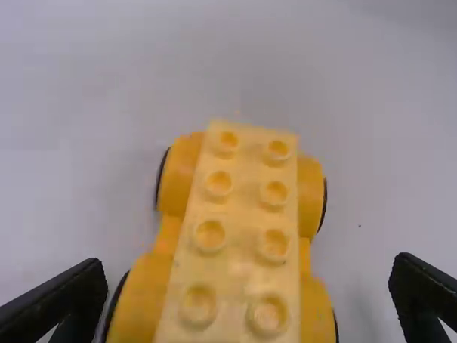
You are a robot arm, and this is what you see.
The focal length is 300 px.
Prompt: How far must the arm move sideways so the gripper is aligned with the yellow block at (234, 288)?
Response: left by 0.3 cm

